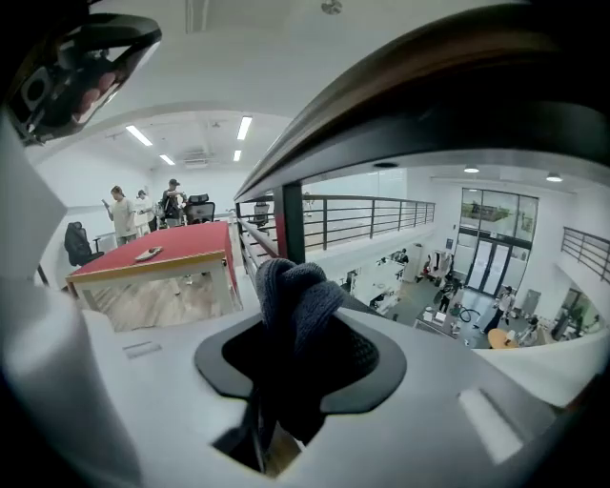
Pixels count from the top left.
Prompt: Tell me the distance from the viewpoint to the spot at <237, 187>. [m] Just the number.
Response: 6.01

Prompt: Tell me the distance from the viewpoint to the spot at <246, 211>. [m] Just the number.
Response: 6.58

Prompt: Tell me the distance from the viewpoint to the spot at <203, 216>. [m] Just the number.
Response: 1.99

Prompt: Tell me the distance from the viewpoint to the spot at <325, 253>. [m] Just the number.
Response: 2.11

